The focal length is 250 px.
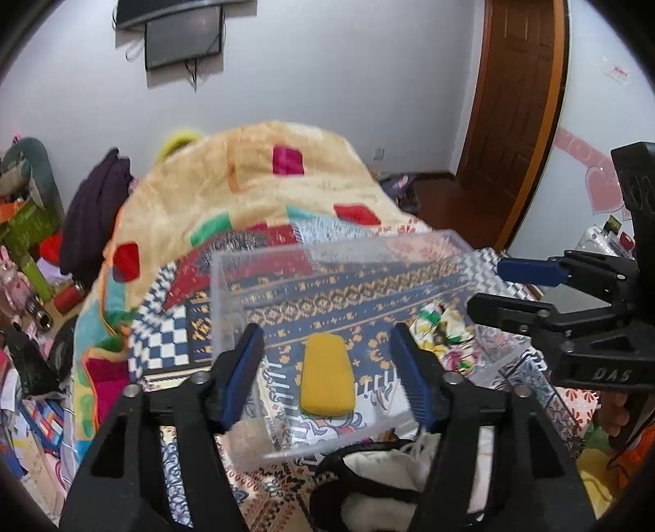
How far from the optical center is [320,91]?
1.213 metres

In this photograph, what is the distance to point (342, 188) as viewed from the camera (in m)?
0.622

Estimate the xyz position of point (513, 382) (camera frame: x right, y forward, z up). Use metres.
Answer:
(0.201, 0.195, -0.128)

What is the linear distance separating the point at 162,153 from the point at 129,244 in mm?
966

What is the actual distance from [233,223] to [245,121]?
41.51 inches

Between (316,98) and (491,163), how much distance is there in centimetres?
143.4

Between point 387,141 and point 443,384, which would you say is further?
point 387,141

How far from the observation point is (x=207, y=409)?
0.204 ft

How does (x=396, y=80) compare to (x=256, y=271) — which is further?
(x=396, y=80)

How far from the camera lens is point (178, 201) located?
19.96 inches

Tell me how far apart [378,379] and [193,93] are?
142.9 centimetres

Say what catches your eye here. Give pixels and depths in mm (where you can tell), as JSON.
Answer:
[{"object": "clear plastic bin", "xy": [229, 286]}, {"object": "yellow sponge", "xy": [326, 378], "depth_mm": 166}, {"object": "patterned bedspread", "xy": [163, 335], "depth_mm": 206}]

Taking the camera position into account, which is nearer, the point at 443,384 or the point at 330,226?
the point at 443,384

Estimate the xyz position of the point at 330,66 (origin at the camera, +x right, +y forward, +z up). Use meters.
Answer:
(0.015, 1.116, 1.137)

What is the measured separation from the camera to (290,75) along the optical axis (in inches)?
42.61

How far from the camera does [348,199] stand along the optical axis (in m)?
0.590

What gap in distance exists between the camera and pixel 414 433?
164mm

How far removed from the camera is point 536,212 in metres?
0.908
